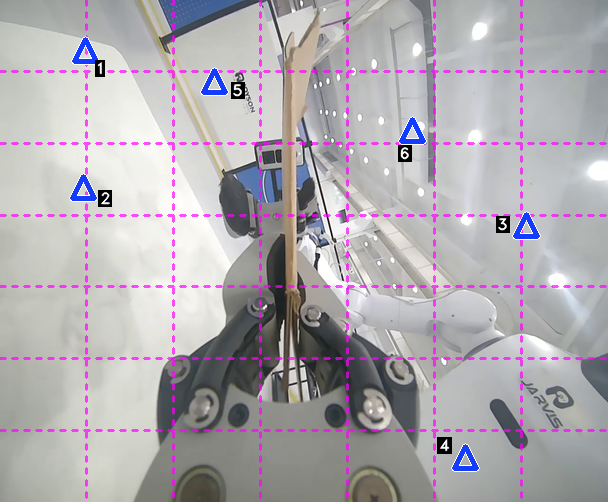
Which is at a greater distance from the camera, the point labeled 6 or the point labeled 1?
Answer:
The point labeled 6.
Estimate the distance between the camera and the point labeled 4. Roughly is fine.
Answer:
Approximately 31 cm.
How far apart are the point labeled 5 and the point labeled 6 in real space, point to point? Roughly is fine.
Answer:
Approximately 404 cm.
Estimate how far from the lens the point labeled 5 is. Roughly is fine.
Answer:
Approximately 238 cm.
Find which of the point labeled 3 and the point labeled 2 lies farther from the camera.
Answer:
The point labeled 3.
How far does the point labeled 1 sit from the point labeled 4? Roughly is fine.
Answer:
Approximately 83 cm.
